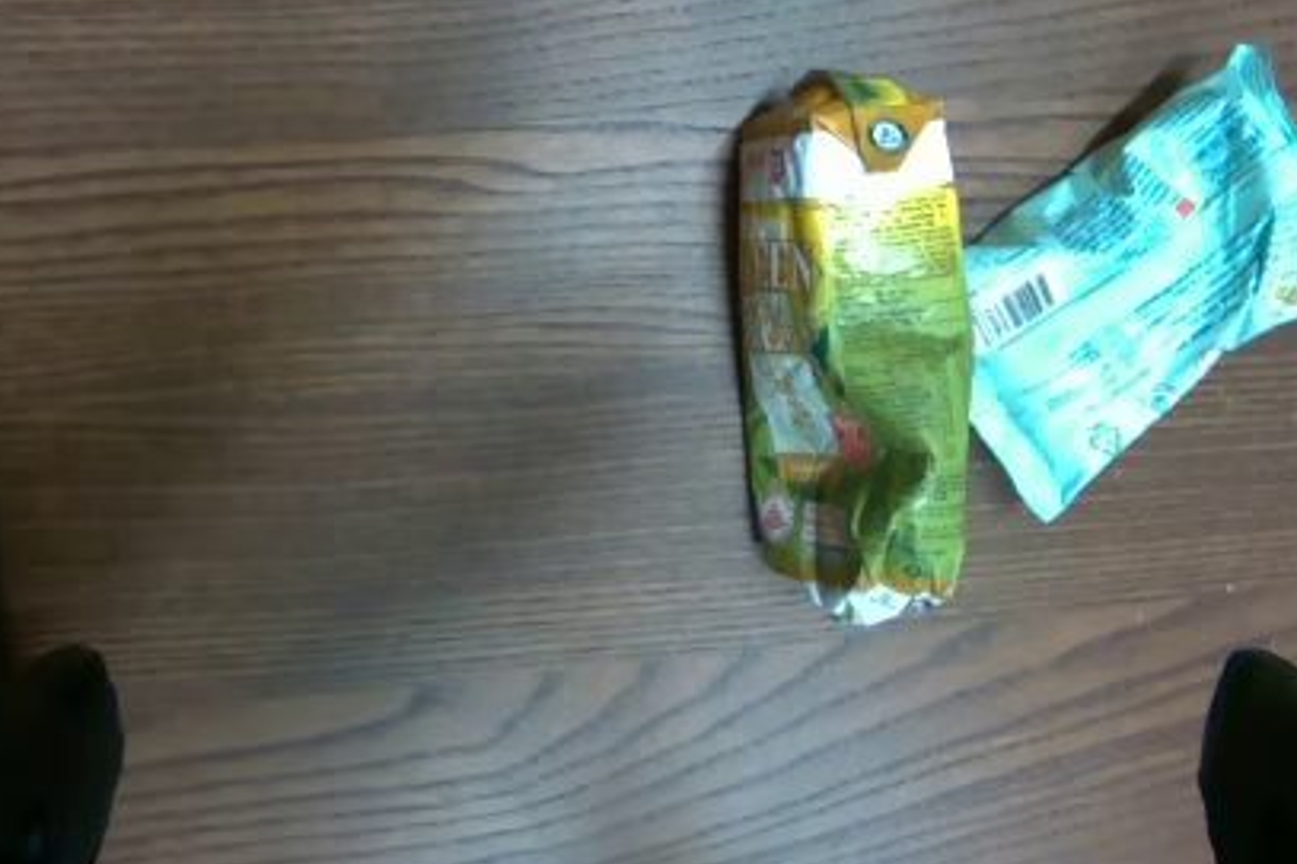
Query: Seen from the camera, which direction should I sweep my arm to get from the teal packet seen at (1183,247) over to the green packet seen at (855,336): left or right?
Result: left
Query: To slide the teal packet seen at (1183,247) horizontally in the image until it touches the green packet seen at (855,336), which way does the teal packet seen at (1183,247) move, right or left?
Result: left
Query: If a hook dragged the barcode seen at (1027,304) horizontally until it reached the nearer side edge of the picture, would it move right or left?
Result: right
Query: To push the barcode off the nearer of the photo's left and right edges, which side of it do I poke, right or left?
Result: left
